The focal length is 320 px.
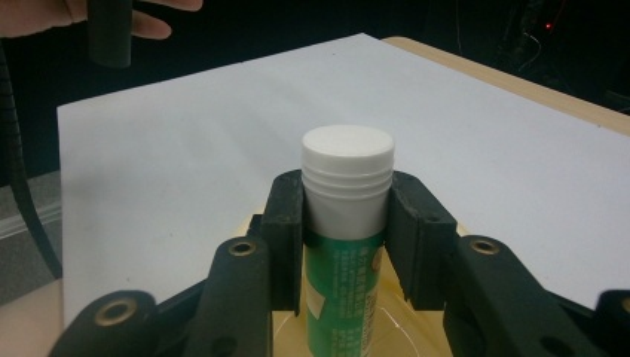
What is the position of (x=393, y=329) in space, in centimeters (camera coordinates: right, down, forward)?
(4.4, 8.6, 18.2)

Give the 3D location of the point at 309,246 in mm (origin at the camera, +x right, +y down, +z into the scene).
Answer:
(-1, 20, 97)

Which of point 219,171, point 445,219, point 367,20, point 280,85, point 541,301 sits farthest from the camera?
point 367,20

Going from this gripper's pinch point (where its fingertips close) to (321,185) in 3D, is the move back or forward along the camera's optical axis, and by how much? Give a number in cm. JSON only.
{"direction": "back", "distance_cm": 2.4}

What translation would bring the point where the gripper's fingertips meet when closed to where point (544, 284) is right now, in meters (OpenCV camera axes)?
(0.139, 0.062, 0.094)

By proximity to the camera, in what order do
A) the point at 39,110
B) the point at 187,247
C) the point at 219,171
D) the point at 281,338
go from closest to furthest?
the point at 281,338 < the point at 187,247 < the point at 219,171 < the point at 39,110

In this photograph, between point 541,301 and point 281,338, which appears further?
point 281,338

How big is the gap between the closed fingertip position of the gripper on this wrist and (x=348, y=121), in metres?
0.26

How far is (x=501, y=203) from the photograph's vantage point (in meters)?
0.26

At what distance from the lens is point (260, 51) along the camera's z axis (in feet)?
3.80

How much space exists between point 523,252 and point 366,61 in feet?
1.19

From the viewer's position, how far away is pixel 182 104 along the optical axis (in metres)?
0.40

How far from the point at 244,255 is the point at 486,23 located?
1.55m

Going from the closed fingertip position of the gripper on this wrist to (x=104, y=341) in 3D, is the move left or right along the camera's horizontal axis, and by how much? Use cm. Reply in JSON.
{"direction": "left", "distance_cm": 4.1}

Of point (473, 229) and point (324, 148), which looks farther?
point (473, 229)

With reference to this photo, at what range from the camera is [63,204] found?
0.27 m

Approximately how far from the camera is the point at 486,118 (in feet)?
1.19

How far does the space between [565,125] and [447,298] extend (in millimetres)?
375

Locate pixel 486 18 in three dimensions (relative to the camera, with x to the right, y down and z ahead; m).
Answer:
(0.688, -0.636, 1.280)

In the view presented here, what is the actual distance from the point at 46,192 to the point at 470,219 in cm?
138.8

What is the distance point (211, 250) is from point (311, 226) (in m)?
0.16

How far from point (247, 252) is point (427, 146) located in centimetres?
28.8

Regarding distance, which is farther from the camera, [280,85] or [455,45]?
[455,45]

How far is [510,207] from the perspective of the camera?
25.8 centimetres

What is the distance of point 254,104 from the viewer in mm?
399

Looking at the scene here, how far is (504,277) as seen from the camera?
6.0 centimetres

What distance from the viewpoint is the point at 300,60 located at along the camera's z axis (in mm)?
508
